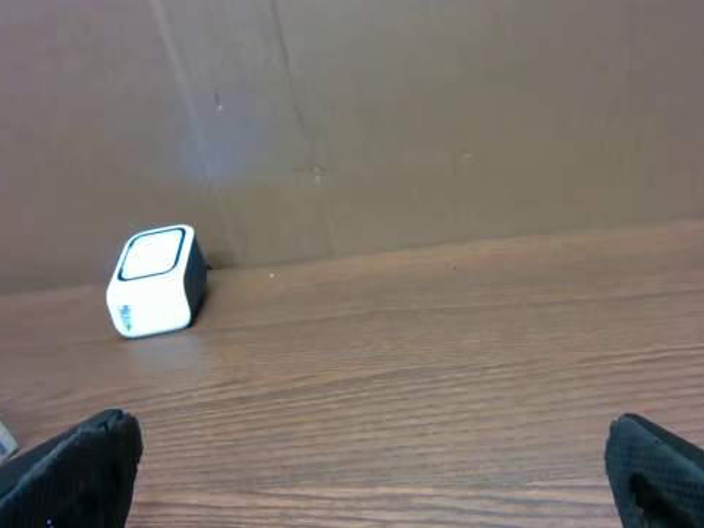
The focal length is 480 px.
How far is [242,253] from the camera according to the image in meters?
0.69

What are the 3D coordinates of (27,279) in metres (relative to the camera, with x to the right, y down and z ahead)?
(-0.519, 0.025, 0.791)

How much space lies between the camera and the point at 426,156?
22.97 inches

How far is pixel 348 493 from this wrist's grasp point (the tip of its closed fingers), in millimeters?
241

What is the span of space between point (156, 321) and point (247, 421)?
221mm

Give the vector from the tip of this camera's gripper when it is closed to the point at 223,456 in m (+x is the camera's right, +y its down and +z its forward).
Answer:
(-0.101, 0.109, 0.266)

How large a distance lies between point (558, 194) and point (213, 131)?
443mm

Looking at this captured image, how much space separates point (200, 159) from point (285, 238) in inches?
5.99

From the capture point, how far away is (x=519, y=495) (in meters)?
0.28

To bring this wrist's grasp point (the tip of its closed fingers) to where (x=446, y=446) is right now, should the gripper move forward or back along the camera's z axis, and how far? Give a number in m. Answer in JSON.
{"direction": "forward", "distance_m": 0.229}

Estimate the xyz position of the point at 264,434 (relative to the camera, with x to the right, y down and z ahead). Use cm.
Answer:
(-6.7, 13.3, 37.4)

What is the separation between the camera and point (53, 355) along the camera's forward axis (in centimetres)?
56.8

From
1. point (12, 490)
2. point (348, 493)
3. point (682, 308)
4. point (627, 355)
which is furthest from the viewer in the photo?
point (682, 308)

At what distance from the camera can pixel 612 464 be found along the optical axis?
0.09 m

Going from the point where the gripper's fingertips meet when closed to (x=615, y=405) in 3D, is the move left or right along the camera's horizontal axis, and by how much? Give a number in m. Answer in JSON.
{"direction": "right", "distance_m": 0.179}

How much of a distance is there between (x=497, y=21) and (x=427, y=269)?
0.941 feet

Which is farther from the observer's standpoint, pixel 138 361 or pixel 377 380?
pixel 138 361

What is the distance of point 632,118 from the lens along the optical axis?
1.708 ft

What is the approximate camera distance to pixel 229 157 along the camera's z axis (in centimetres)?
63.3

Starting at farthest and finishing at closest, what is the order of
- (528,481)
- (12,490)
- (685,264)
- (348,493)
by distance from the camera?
1. (685,264)
2. (348,493)
3. (528,481)
4. (12,490)

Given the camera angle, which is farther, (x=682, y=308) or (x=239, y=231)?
(x=239, y=231)

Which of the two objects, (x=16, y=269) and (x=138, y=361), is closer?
(x=138, y=361)

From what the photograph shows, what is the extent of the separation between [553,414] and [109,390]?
0.41m

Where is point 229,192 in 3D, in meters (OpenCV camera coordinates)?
(-0.164, -0.096, 0.655)

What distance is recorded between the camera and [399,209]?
619 millimetres

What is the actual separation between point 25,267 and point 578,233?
0.82 m

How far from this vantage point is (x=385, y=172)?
60.2cm
